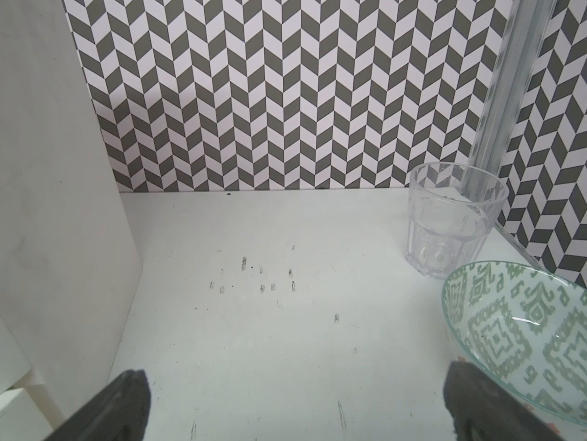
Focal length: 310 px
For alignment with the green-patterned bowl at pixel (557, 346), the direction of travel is right.
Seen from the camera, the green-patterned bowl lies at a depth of 221 mm.
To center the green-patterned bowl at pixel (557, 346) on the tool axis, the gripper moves 202 mm right and 100 mm down.
